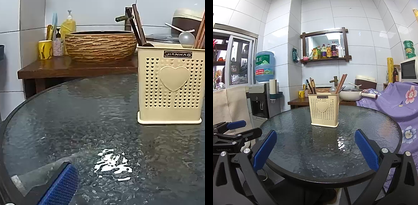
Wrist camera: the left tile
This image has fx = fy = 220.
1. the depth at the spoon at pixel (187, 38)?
around 43.0 cm
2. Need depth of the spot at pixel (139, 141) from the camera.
around 38.0 cm
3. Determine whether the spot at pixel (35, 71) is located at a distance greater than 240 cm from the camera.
no
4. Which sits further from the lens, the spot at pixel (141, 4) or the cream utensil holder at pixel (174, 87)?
the spot at pixel (141, 4)
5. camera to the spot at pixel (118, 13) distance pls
around 131.6 cm
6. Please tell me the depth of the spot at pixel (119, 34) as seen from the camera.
around 97.6 cm
